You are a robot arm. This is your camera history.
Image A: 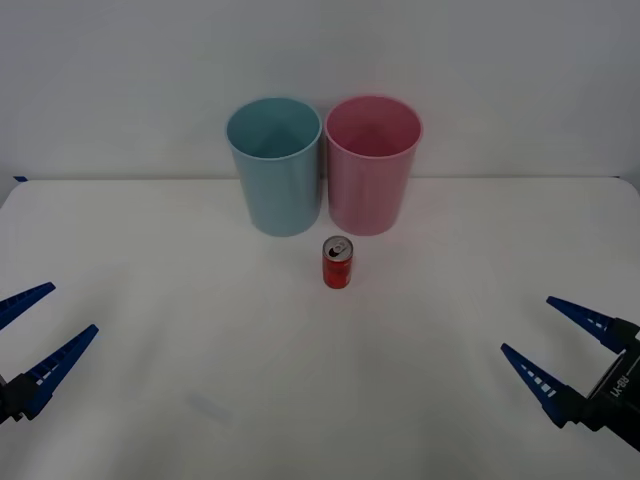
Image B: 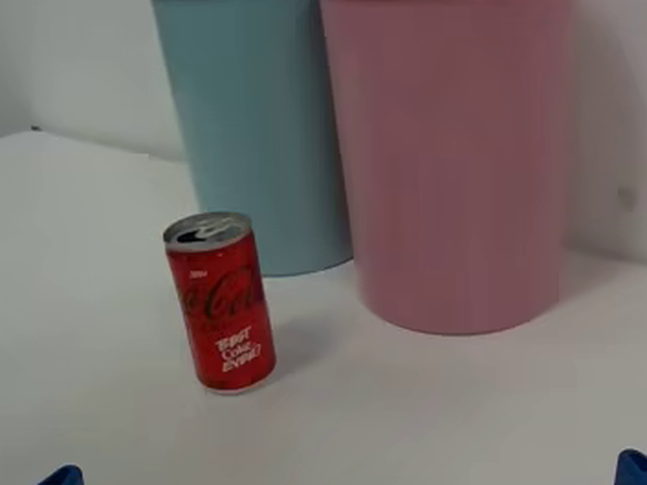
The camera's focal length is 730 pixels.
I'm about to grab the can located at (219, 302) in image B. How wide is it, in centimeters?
4.9 cm
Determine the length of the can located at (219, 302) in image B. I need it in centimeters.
10.9 cm
